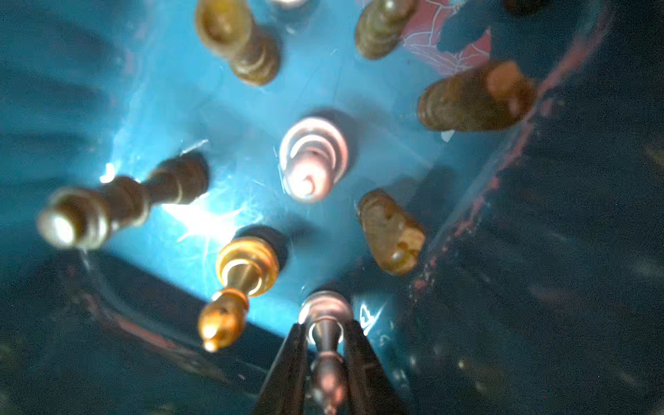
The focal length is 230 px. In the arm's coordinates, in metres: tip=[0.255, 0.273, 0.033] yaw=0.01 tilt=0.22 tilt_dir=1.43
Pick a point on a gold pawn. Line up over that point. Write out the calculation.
Gold pawn: at (229, 32)
Where the gripper would land: (326, 334)
Error right in the picture ≈ -0.024 m
Error up in the picture ≈ 0.096 m
Picture right, in the arm's axes = (cos(yaw), sin(yaw)) = (cos(0.01), sin(0.01)) = (1.000, 0.010)
Picture up, in the arm's axes = (-sin(yaw), cos(yaw)) = (-0.010, 1.000)
Move = error right × picture right + error up × picture up = -0.024 × (1.000, 0.010) + 0.096 × (-0.010, 1.000) = (-0.025, 0.096) m
New position = tip + move = (0.255, 0.273) + (-0.025, 0.096) = (0.230, 0.369) m
Length of the move = √((-0.025)² + 0.096²) = 0.099 m
Lined up to begin with (within 0.02 m)? 0.099 ≥ 0.02, so no
